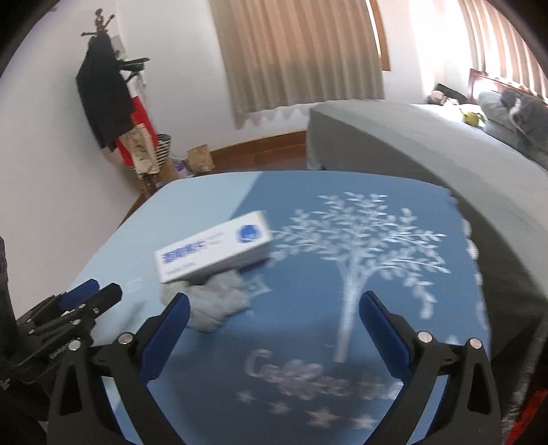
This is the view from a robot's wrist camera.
Question: Please identify which of the spot at (269, 52) and the spot at (118, 143) is nearest the camera.
Answer: The spot at (118, 143)

Question: What is the depth value of the spot at (123, 212)?
Answer: About 1.25m

Question: Of the spot at (226, 137) and the spot at (395, 128), which lies nearer to the camera?
Answer: The spot at (395, 128)

Question: Depth estimate for the spot at (227, 256), please.
Answer: About 0.16m

Question: Using depth, how far is the spot at (118, 143) from the spot at (123, 212)?
Answer: About 0.54m

Question: 2m: is the spot at (160, 161) farther than that from the camera?
Answer: No

